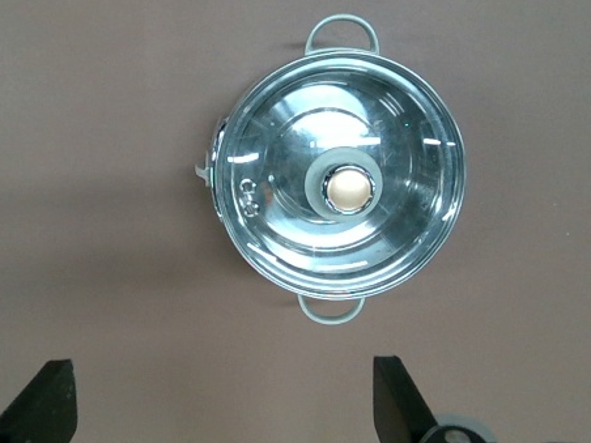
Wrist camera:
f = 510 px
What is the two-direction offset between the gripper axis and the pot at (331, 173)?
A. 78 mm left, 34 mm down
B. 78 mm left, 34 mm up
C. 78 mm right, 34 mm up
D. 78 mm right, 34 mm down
C
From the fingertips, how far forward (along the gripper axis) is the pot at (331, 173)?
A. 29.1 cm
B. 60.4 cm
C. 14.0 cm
A
